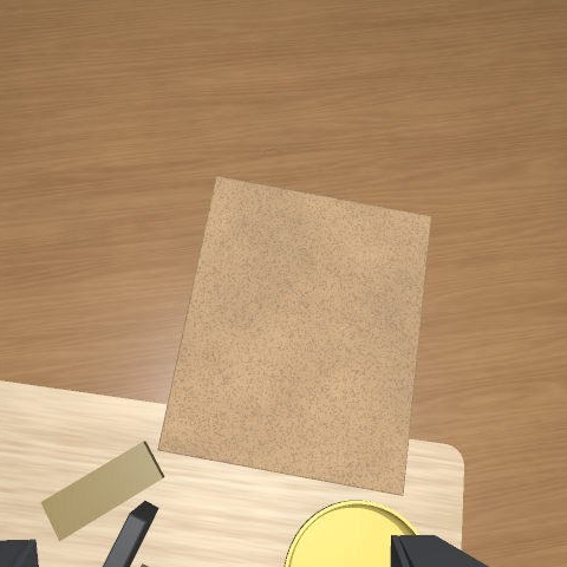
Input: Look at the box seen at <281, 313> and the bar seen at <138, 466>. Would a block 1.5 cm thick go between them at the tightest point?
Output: no
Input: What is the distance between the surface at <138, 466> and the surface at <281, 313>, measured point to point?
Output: about 13.4 cm
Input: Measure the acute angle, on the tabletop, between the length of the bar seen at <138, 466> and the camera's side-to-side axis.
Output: about 32 degrees
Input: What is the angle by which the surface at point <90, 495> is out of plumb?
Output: about 90 degrees
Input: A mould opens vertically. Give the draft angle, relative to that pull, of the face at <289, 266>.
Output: about 90 degrees
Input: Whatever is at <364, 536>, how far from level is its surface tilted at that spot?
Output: about 0 degrees
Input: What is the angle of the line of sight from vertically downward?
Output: about 16 degrees
